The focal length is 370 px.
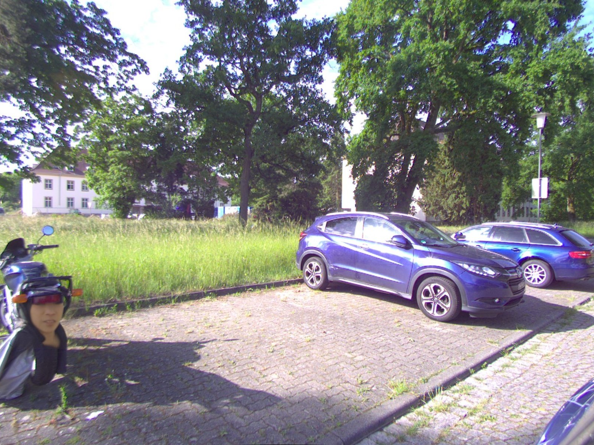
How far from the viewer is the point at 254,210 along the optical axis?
35315 mm

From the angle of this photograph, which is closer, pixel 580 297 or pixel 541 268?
pixel 580 297

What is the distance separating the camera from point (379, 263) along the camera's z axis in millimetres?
6392

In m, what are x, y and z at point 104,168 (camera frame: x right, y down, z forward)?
(-25.10, -6.83, 47.03)

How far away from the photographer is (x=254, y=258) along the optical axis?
8553 mm

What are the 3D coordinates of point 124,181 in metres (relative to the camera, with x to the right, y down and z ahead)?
(-20.46, -4.66, 42.84)

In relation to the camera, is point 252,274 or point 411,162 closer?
point 252,274

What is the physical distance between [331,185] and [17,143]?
53013 mm

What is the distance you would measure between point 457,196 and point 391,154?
2505cm

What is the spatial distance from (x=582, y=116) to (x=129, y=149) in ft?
187

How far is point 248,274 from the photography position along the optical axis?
7691 mm

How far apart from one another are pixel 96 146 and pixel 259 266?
1805 inches

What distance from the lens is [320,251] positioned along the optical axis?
24.4 feet

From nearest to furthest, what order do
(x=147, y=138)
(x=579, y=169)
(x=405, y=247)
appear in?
(x=405, y=247) → (x=147, y=138) → (x=579, y=169)

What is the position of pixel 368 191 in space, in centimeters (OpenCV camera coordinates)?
(553, -226, 2857)

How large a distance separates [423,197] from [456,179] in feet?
14.4

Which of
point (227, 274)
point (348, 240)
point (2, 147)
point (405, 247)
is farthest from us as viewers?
point (2, 147)

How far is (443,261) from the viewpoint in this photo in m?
5.60

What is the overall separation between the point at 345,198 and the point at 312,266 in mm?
61335

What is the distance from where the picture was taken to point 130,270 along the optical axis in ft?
20.8

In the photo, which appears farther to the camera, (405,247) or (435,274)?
(405,247)

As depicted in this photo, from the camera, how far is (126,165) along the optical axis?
148 feet

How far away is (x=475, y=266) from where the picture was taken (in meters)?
5.43
